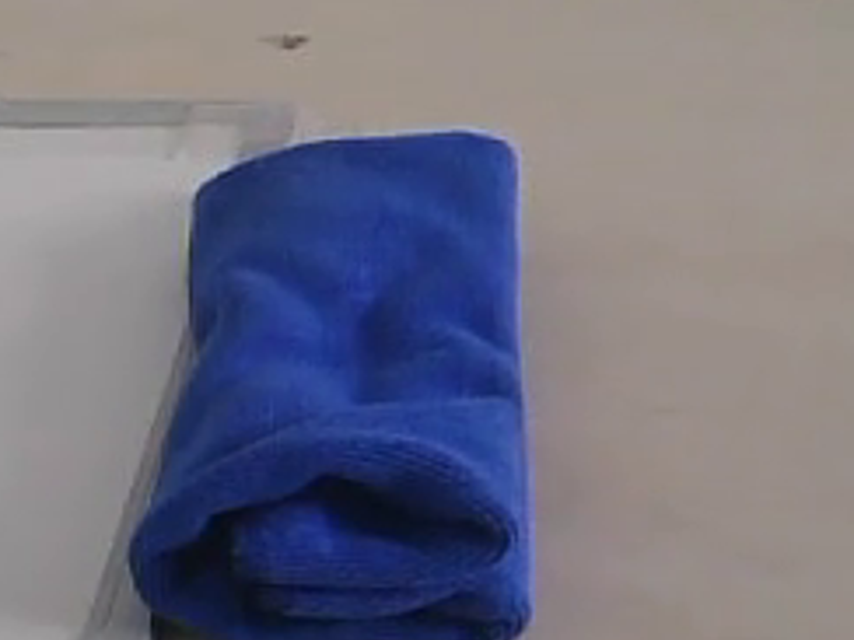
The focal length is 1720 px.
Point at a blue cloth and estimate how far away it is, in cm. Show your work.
Position in the image: (334, 508)
Edge pixels: (180, 395), (519, 395)
Size in pixels = 519 − 180 = 339 px
Physical size ≈ 7.5 cm
Distance from the camera = focal length × physical size ÷ size in pixels = 1720 × 7.5 ÷ 339 = 38.1 cm
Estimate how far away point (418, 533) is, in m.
0.347
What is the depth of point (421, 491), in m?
0.340
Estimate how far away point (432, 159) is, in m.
0.441
